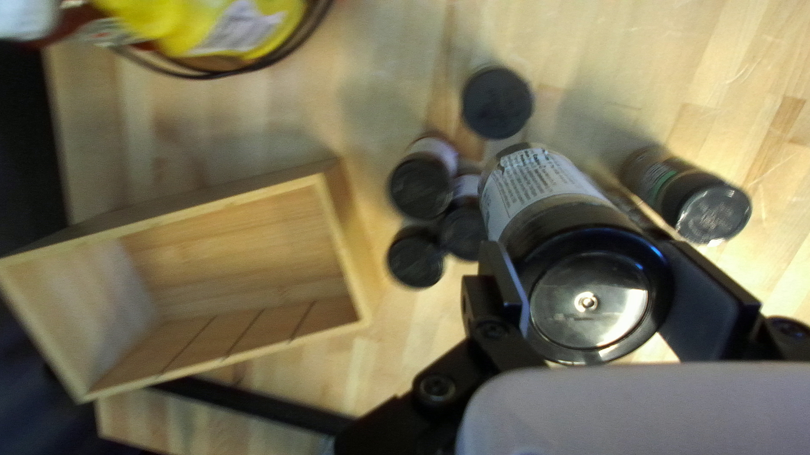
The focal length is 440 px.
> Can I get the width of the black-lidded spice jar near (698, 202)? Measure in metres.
0.042 m
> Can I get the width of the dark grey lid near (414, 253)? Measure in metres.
0.041 m
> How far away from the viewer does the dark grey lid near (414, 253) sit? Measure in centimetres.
31.6 cm
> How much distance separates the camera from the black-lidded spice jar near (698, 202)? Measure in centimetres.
26.9 cm
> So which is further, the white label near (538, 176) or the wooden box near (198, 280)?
the wooden box
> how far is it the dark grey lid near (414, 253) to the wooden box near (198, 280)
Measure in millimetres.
282 mm
